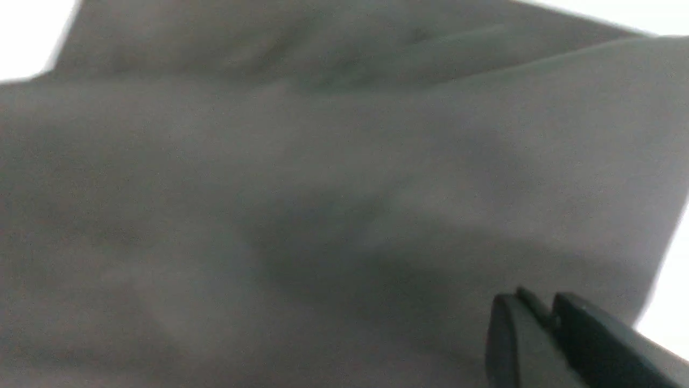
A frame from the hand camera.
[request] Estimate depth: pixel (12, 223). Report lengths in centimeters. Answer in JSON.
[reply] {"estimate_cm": 26.6}
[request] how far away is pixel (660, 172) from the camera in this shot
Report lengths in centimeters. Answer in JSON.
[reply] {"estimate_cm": 19.9}
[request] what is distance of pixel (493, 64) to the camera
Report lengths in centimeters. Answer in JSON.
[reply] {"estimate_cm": 21.3}
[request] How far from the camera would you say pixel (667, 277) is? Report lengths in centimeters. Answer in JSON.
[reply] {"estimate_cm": 19.7}
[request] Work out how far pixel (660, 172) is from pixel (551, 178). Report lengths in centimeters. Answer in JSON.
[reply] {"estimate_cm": 4.1}
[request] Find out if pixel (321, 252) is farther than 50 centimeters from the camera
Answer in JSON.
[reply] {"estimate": false}
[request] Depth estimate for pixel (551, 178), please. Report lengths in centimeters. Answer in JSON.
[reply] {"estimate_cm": 20.7}
